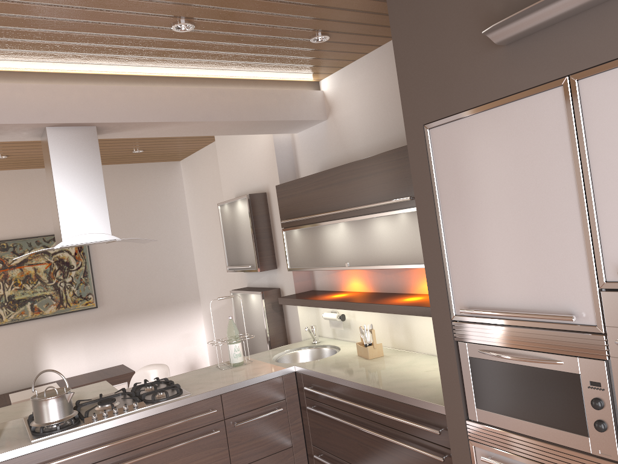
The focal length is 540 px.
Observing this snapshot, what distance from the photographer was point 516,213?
1.78 m

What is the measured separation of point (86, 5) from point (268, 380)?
2152 mm

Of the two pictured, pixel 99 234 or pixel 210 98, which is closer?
pixel 99 234

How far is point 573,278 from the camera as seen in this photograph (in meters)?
1.64

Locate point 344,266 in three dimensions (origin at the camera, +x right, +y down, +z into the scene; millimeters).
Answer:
(206, 203, 3124)

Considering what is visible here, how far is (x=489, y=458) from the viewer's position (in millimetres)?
1976

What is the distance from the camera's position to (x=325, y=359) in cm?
330

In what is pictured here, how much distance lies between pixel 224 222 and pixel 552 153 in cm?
321

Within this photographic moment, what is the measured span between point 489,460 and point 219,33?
217cm

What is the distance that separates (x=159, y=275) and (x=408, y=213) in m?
3.93

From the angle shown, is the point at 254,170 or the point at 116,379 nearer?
the point at 254,170

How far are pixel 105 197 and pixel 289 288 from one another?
161 cm

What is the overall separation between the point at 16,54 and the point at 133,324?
3.74 metres

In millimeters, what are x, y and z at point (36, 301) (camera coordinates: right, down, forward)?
(-2657, 674, 5219)

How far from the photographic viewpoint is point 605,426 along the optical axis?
5.24 feet

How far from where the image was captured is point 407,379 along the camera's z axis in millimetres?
2670

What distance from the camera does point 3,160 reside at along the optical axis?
185 inches

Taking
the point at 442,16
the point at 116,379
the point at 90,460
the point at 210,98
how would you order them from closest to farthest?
1. the point at 442,16
2. the point at 90,460
3. the point at 210,98
4. the point at 116,379

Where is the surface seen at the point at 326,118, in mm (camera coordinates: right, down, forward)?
(120, -770, 3620)

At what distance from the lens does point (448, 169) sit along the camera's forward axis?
6.58ft

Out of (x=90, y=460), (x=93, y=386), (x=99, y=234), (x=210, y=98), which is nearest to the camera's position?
(x=90, y=460)

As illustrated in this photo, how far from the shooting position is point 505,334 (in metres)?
1.88
